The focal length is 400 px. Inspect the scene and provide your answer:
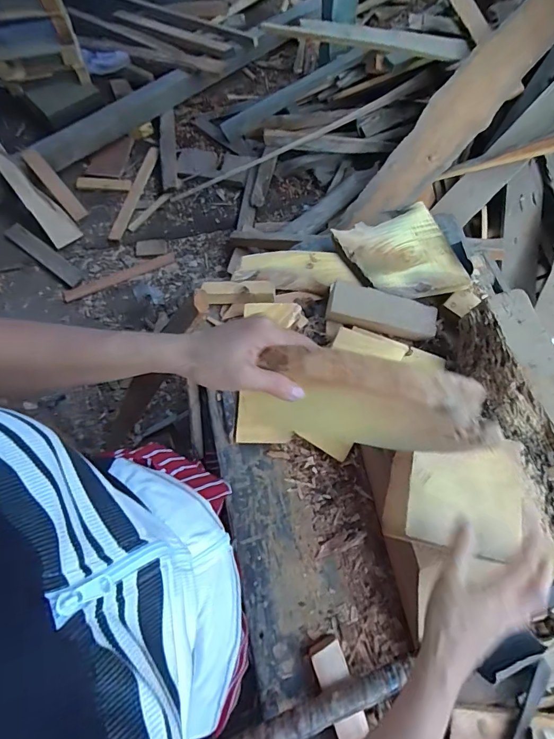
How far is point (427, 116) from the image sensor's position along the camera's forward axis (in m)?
1.209

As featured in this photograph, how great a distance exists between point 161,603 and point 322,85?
1882 mm

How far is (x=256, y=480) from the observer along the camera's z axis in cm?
71.3

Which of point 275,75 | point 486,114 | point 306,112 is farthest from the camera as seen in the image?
point 275,75

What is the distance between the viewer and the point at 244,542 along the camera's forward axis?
687mm

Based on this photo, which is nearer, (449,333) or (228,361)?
(228,361)

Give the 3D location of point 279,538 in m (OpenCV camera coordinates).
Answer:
(0.010, 0.265, 0.690)

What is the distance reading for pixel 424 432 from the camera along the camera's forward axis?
1.265ft

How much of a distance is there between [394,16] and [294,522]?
8.751 feet

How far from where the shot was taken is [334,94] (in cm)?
155.9

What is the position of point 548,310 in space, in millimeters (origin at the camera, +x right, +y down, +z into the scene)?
(882, -195, 1197)

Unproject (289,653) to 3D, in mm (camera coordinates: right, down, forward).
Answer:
(25, 408, 649)

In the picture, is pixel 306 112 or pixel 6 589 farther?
pixel 306 112

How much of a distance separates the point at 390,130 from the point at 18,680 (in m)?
1.752

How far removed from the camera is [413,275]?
758 millimetres

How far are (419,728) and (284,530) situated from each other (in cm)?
38.1

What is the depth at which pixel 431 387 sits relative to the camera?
334mm

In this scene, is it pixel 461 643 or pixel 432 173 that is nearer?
pixel 461 643

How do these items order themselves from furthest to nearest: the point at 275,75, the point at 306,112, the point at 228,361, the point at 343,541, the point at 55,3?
the point at 275,75, the point at 306,112, the point at 55,3, the point at 343,541, the point at 228,361

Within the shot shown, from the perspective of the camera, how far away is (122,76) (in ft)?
5.720

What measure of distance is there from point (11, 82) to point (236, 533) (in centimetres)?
188.3

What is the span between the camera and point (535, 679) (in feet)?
1.854

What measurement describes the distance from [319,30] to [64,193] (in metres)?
1.068
